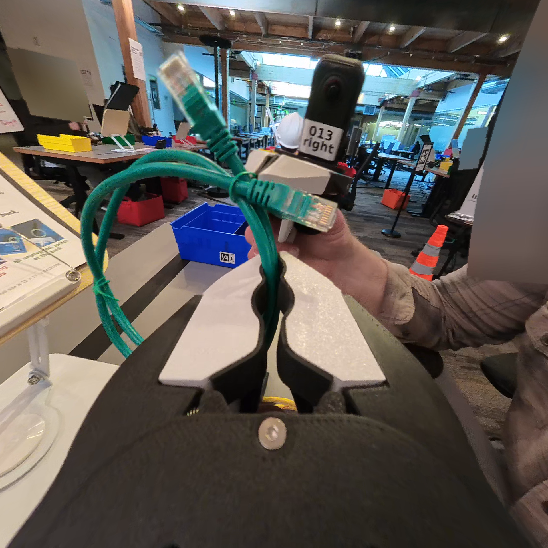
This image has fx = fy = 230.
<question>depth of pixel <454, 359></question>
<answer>Approx. 141.9 cm</answer>
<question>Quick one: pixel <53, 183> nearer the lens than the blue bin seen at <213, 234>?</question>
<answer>No</answer>
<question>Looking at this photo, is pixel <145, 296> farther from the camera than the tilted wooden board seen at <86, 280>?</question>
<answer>Yes</answer>
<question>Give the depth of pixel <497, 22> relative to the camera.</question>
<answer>Approx. 290.7 cm</answer>
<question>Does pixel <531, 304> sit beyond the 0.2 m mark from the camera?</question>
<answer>Yes</answer>
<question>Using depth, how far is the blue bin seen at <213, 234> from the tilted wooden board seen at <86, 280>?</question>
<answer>Approx. 31.4 cm</answer>
